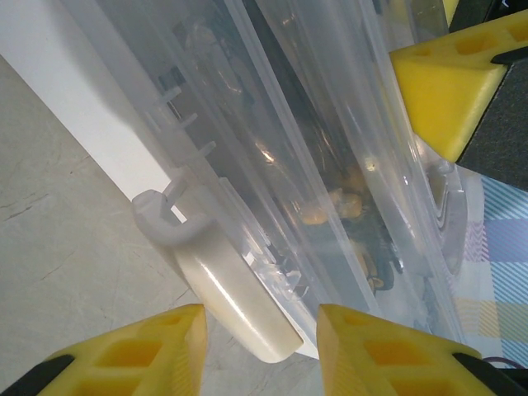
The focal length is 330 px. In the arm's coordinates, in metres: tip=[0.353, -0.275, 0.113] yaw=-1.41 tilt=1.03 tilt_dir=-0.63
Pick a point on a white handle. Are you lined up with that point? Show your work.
White handle: at (231, 289)
Going straight down, the gripper lands at: (262, 321)
Error right in the picture ≈ -0.012 m
Error up in the picture ≈ 0.010 m
Picture right, in the arm's axes = (cos(yaw), sin(yaw)) = (cos(-1.41), sin(-1.41)) = (0.160, -0.987)
Picture up, in the arm's axes = (-sin(yaw), cos(yaw)) = (0.987, 0.160)
Move = error right · picture right + error up · picture up = -0.012 · (0.160, -0.987) + 0.010 · (0.987, 0.160) = (0.008, 0.013) m
Goal = tip + move = (0.353, -0.275) + (0.008, 0.013) = (0.361, -0.262) m
Distance to move = √(0.008² + 0.013²) = 0.015 m
Lined up (within 0.02 m)? 0.015 < 0.02, so yes
